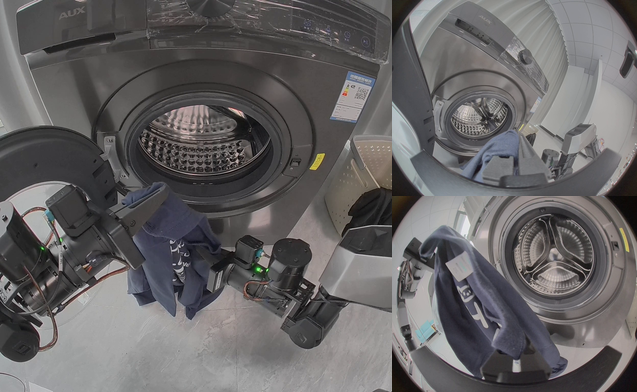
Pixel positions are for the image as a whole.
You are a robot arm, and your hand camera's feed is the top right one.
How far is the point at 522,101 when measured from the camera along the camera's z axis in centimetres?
32.9

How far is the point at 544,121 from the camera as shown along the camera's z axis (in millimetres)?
2327

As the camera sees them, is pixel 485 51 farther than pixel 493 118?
No

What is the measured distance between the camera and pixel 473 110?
47.7 centimetres

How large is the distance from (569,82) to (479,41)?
2994 mm

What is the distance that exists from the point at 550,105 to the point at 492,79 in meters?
2.489

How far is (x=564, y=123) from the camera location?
1902 mm

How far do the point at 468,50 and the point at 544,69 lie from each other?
136.9 cm

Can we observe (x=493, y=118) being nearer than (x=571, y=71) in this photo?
Yes

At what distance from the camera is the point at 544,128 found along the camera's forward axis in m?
2.229

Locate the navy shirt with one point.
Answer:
(499, 148)

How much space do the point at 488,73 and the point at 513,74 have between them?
0.294 ft

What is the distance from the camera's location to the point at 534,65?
10.76 inches

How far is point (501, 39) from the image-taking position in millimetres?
151

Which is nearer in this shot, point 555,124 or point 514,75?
point 514,75

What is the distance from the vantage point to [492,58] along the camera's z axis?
0.548 ft

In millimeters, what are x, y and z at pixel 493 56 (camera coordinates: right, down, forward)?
(-61, -119, 165)

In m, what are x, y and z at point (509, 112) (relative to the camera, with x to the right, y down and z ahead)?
(-0.030, 0.079, 0.355)
